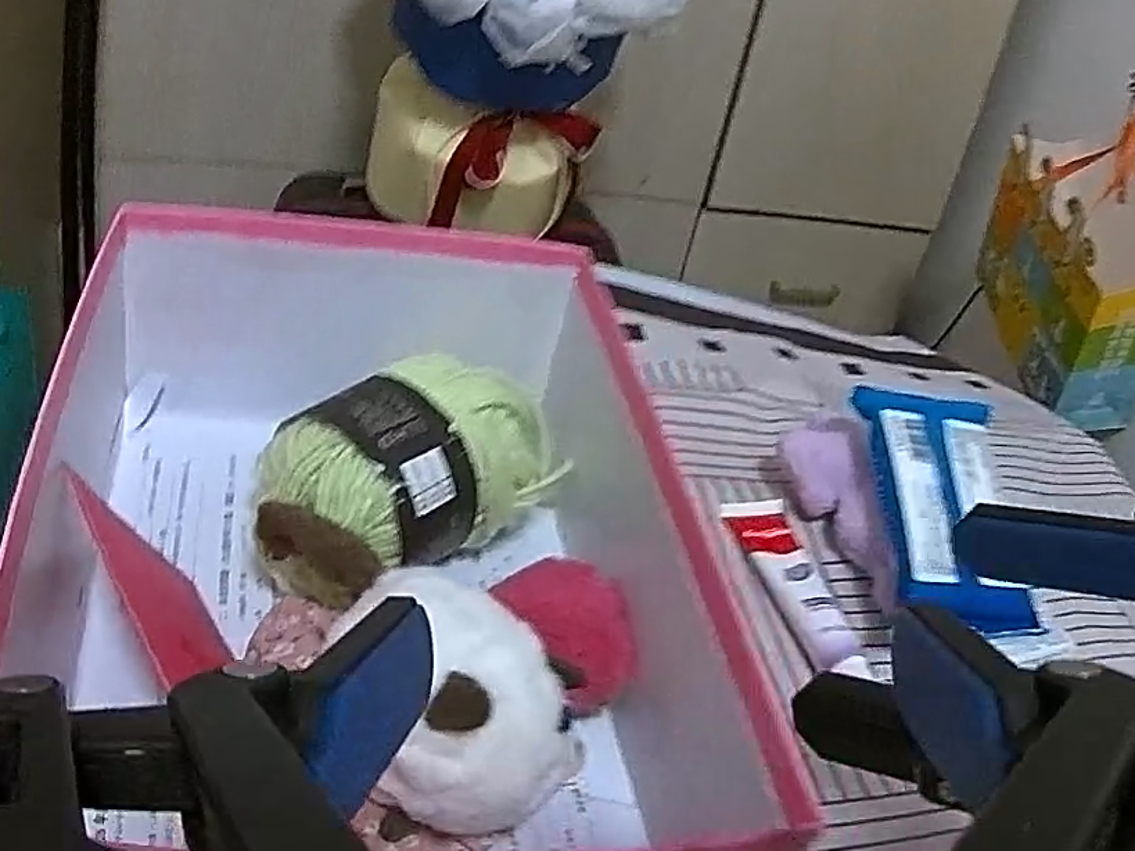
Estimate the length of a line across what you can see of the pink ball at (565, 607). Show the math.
Real span ≈ 5.6 cm
Edges: (533, 563), (625, 687)
Apparent span = √((625 - 533)² + (687 - 563)²) = 154 px
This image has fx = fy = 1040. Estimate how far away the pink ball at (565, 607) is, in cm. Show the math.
Distance = focal length × real span / apparent span = 1040 × 5.6 / 154 = 37.8 cm
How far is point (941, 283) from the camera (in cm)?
136.7
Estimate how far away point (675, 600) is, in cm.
32.6
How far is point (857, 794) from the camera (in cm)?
37.7
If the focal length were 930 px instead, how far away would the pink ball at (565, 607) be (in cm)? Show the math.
Distance = focal length × real span / apparent span = 930 × 5.6 / 154 = 33.8 cm
